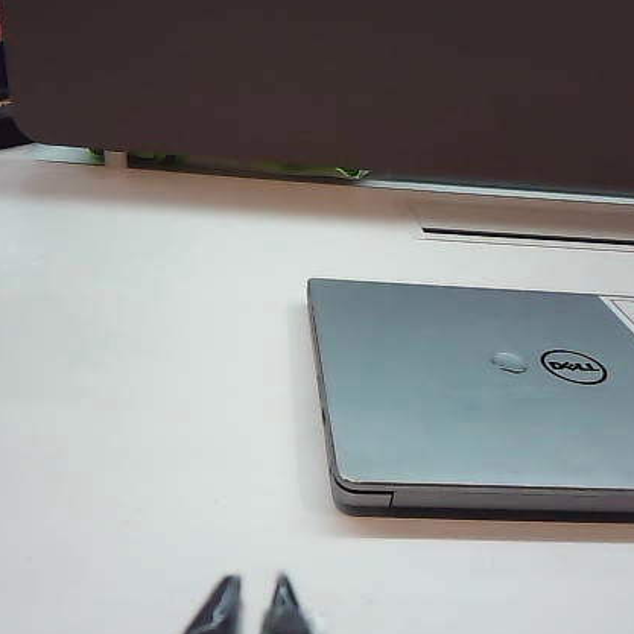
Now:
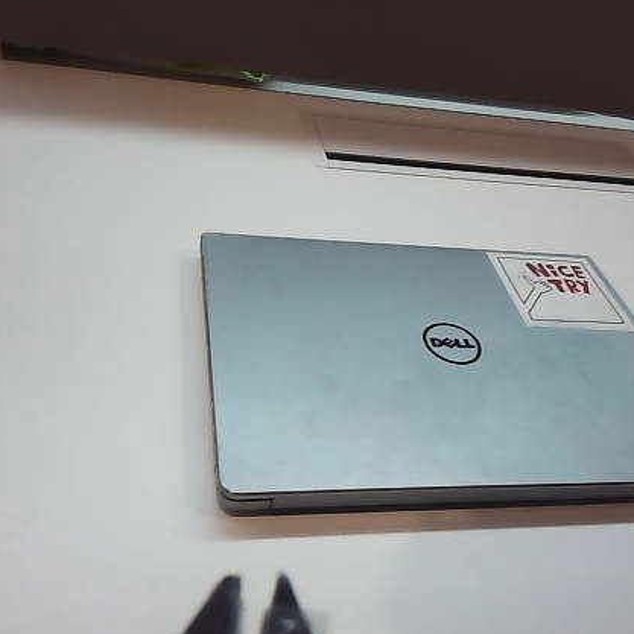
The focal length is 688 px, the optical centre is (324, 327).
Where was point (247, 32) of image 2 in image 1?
[343, 131]
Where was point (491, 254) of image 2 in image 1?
[604, 298]
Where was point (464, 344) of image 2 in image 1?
[587, 367]
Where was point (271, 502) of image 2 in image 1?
[392, 497]
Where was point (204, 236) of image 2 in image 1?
[311, 281]
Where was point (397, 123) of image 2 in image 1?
[489, 207]
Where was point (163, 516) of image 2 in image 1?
[278, 512]
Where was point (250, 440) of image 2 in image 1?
[367, 439]
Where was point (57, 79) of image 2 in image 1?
[173, 180]
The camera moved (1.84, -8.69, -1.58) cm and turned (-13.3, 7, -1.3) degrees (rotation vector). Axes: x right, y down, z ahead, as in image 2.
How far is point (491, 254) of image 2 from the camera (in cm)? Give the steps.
Match in image 1: (604, 298)
Lens distortion: small
Without the rotation = (604, 298) rotated by (13.3, -7, 1.3) degrees = (520, 143)
Parallax in y = 143 − 254 = -111 px
Pixels from centre = 143 − 327 = -184 px
Depth = (focal length × move down − pixels from centre × move ahead) / parallax = (688 × (-8.69) − (-184) × (-1.58)) / (-111) = (-5978.72 − 290.72) / (-111) = -6269.44 / (-111) = 56.5 cm
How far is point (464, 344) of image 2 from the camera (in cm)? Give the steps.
Match in image 1: (587, 367)
Lens distortion: small
Without the rotation = (587, 367) rotated by (13.3, -7, 1.3) degrees = (498, 212)
Parallax in y = 212 − 344 = -132 px
Pixels from centre = 212 − 327 = -115 px
Depth = (focal length × move down − pixels from centre × move ahead) / parallax = (688 × (-8.69) − (-115) × (-1.58)) / (-132) = (-5978.72 − 181.7) / (-132) = -6160.42 / (-132) = 46.7 cm
